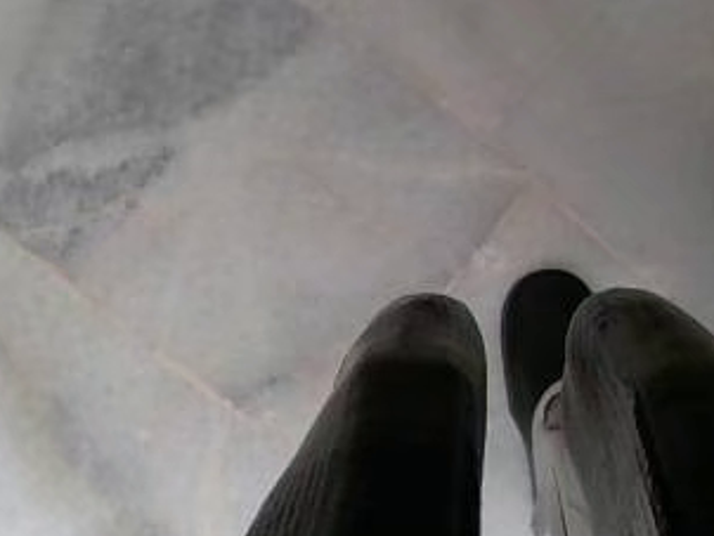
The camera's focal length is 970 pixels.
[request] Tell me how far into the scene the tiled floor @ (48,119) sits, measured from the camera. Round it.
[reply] 69 cm.
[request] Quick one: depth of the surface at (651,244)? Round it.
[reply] About 64 cm from the camera.
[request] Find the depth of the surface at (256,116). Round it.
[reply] Close to 67 cm.
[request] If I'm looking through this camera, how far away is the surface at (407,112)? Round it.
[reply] Roughly 66 cm from the viewpoint.
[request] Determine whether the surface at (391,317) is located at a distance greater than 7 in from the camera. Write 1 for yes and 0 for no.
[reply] 0
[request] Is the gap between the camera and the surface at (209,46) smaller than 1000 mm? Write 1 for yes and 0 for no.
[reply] 1
